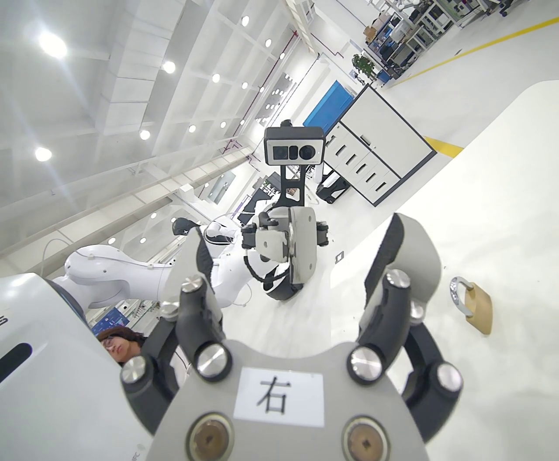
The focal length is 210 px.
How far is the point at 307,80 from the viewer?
5.78 metres

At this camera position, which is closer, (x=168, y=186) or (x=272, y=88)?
(x=168, y=186)

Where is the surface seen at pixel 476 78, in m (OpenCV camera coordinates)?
(2.017, -1.489, 2.106)

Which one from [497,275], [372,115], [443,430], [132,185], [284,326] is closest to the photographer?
[443,430]

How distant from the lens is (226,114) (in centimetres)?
576.7

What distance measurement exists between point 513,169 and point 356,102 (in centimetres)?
191.9

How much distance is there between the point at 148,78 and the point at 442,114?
4.40 meters

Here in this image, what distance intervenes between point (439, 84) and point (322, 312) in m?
3.62

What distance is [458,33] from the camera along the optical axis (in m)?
3.73

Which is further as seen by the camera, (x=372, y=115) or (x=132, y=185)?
(x=132, y=185)

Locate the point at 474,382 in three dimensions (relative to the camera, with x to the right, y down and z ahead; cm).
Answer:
(18.1, 16.2, 18.6)

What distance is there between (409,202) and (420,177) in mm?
1731

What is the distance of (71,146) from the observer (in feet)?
9.48

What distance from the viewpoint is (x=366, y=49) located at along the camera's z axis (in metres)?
5.14

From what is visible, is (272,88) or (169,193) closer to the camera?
(169,193)

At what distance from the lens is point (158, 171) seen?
4.87 meters

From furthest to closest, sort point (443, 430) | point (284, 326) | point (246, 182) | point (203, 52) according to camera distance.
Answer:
1. point (246, 182)
2. point (203, 52)
3. point (284, 326)
4. point (443, 430)

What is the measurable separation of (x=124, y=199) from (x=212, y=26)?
385.5 centimetres

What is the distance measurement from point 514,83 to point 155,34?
4.47 m

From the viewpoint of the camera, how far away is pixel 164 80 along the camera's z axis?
3642mm

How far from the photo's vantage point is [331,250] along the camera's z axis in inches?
100.31

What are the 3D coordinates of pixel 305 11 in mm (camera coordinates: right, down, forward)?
(450, -5408, 5187)

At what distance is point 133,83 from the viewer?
123.80 inches
